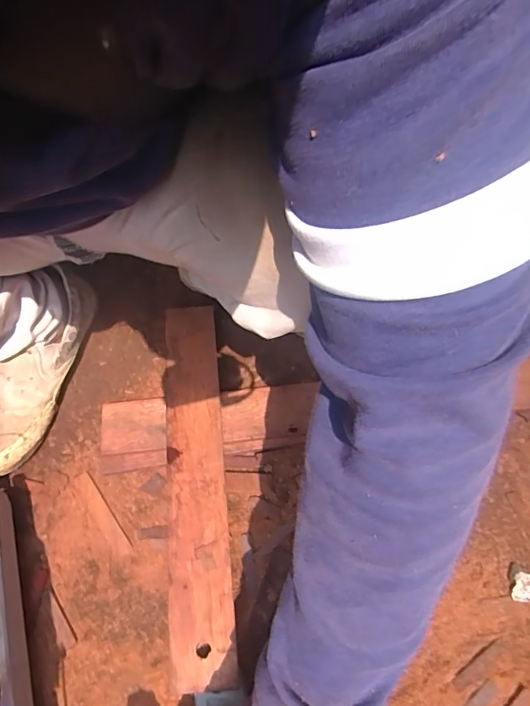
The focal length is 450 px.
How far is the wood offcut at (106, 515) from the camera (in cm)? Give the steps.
Opposite edges: (77, 476), (125, 555)
Real span: about 10.8 cm
Span in pixels = sqrt((125 - 77)^2 + (555 - 476)^2) = 92 px
Distance = focal length * real span / span in pixels = 450 * 10.8 / 92 = 52.8 cm
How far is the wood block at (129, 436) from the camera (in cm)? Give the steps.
Opposite edges: (133, 401), (133, 471)
Real span: about 8.6 cm
Span in pixels = 471 - 401 = 70 px
Distance = focal length * real span / span in pixels = 450 * 8.6 / 70 = 55.3 cm
